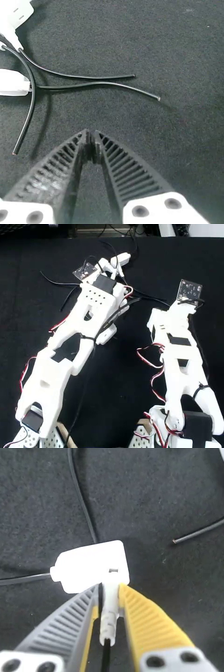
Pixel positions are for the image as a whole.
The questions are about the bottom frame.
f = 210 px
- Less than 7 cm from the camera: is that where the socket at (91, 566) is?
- no
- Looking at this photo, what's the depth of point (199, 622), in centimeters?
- approx. 21 cm
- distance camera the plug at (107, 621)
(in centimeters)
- approx. 12 cm
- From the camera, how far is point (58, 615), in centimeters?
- approx. 10 cm
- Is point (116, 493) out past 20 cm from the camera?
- no
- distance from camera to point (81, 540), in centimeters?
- approx. 17 cm
